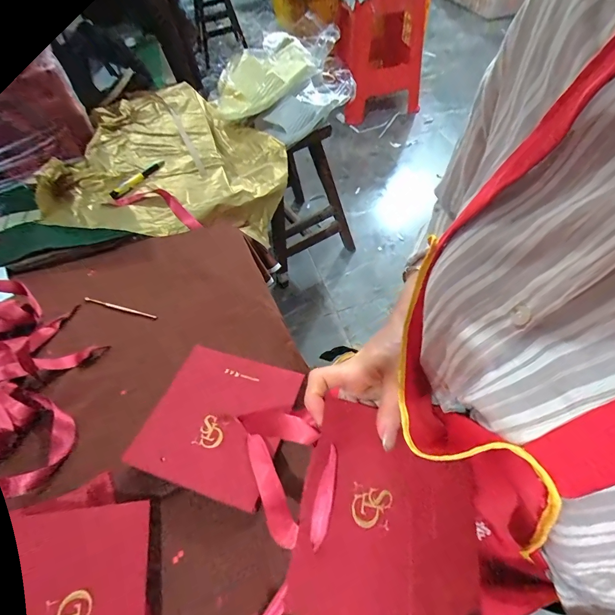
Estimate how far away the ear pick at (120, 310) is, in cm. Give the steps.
Endpoints: (84, 298), (157, 319)
Real span: about 10.5 cm
Span in pixels = sqrt((157 - 84)^2 + (319 - 298)^2) = 76 px
Focal length: about 330 px
Distance from the camera = focal length * real span / span in pixels = 330 * 10.5 / 76 = 45.6 cm
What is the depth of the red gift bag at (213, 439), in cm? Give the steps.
Endpoints: (235, 355), (185, 488)
Real span: about 15.0 cm
Span in pixels = sqrt((235 - 185)^2 + (488 - 355)^2) = 142 px
Distance from the camera = focal length * real span / span in pixels = 330 * 15.0 / 142 = 34.9 cm
